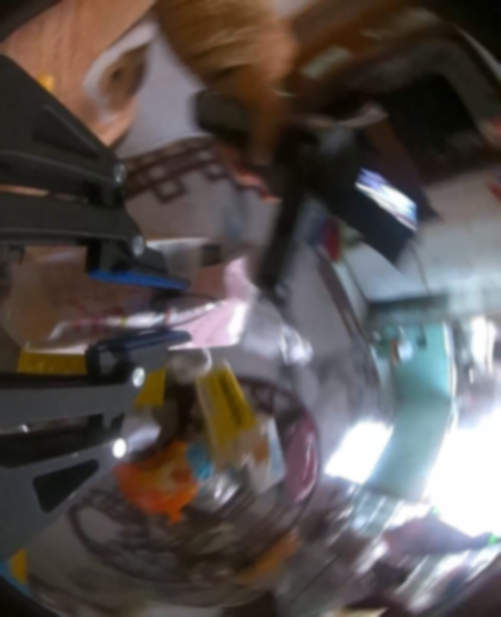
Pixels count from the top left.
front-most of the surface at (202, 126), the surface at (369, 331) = surface at (202, 126)
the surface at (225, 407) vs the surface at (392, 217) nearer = surface at (392, 217)
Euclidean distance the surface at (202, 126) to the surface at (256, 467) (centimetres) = 36.4
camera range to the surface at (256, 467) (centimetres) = 25.0
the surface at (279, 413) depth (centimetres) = 32.4
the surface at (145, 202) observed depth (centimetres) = 24.4
